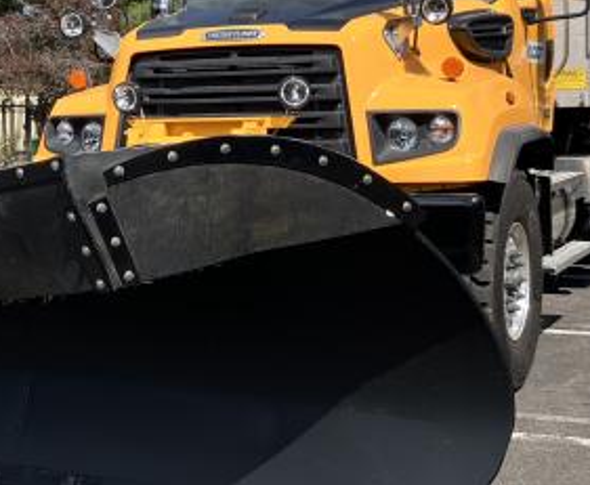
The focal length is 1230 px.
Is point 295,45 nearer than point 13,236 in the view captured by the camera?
No

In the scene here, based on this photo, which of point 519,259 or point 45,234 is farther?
point 519,259

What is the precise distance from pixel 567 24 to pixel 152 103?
320cm

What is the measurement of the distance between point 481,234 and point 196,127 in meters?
1.43

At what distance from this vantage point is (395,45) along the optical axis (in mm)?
5795

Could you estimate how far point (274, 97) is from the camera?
228 inches

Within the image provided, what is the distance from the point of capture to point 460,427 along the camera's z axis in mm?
3919

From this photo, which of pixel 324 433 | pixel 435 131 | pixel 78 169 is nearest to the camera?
pixel 78 169

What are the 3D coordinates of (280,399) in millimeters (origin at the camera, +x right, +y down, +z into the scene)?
(-53, 532, 4207)

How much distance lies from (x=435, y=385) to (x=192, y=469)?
0.95m

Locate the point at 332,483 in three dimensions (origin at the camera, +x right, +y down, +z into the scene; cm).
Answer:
(12, 79, 410)

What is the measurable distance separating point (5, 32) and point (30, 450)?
30.7m

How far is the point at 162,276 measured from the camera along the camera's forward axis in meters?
3.47

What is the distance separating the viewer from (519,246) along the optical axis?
20.6ft

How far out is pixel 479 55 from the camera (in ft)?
20.6

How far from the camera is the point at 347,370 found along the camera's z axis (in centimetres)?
410

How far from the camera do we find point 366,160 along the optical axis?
220 inches

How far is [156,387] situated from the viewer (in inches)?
174

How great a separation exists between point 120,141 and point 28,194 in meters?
2.52

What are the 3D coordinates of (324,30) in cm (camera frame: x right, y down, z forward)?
(14, -99, 570)

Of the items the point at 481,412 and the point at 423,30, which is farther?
the point at 423,30

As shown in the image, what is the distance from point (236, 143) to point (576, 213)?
5.64 m

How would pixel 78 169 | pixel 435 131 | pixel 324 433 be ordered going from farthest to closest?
pixel 435 131
pixel 324 433
pixel 78 169
